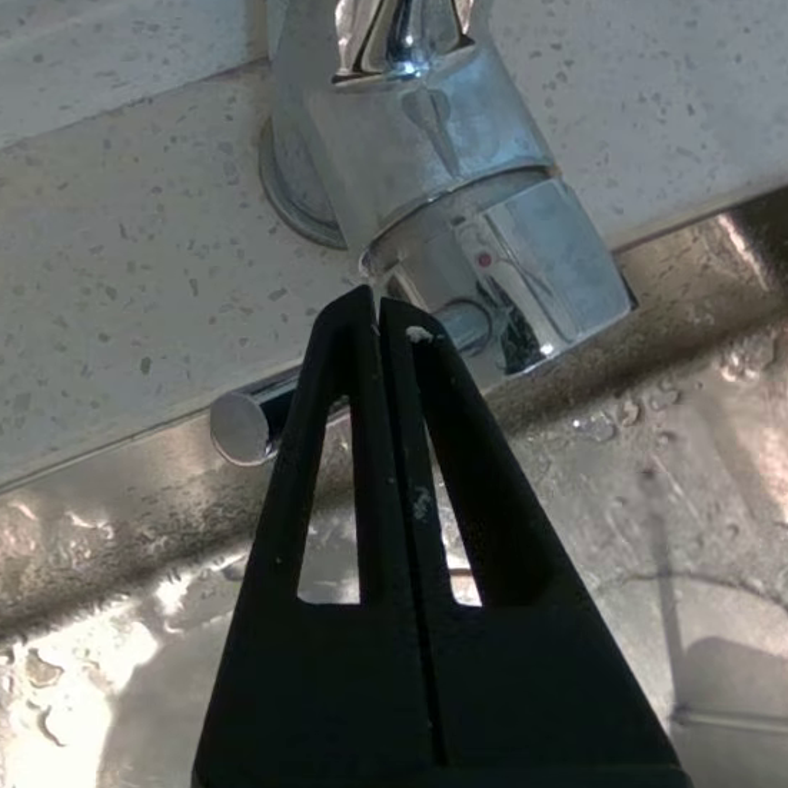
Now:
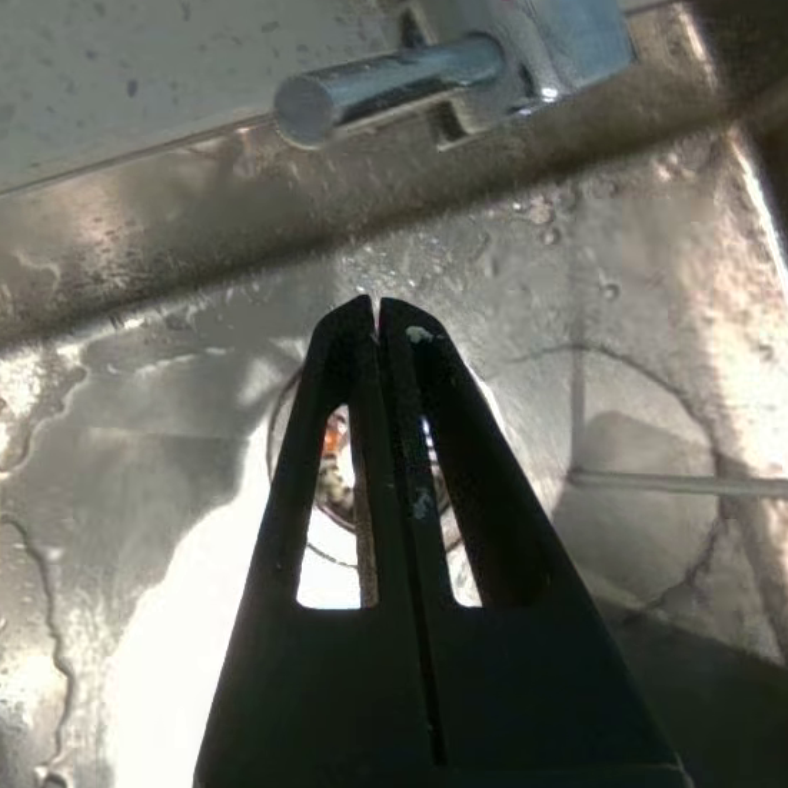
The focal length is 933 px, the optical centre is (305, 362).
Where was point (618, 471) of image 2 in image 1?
[732, 709]
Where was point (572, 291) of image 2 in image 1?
[649, 508]
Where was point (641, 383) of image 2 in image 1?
[740, 602]
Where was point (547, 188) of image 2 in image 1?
[605, 402]
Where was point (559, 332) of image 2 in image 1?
[642, 554]
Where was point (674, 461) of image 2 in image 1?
out of view
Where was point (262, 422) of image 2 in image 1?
hidden
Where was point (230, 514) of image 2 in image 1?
hidden
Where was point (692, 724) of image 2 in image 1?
out of view
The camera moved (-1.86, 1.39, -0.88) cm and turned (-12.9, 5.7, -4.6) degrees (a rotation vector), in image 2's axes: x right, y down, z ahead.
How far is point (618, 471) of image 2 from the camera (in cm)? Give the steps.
In image 1: (732, 709)
Lens distortion: small
Without the rotation = (732, 709) rotated by (12.9, -5.7, 4.6) degrees = (586, 503)
Disparity in x = 586 - 618 = -32 px
Pixels from centre = 586 - 305 = 281 px
Depth = (focal length · move right - pixels from centre · move ahead) / disparity = (933 · (-1.86) - 281 · (-0.88)) / (-32) = (-1735.38 - (-247.28)) / (-32) = -1488.1 / (-32) = 46.5 cm
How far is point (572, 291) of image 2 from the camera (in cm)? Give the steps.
In image 1: (649, 508)
Lens distortion: small
Without the rotation = (649, 508) rotated by (12.9, -5.7, 4.6) degrees = (539, 318)
Disparity in x = 539 - 572 = -33 px
Pixels from centre = 539 - 305 = 234 px
Depth = (focal length · move right - pixels from centre · move ahead) / disparity = (933 · (-1.86) - 234 · (-0.88)) / (-33) = (-1735.38 - (-205.92)) / (-33) = -1529.46 / (-33) = 46.3 cm
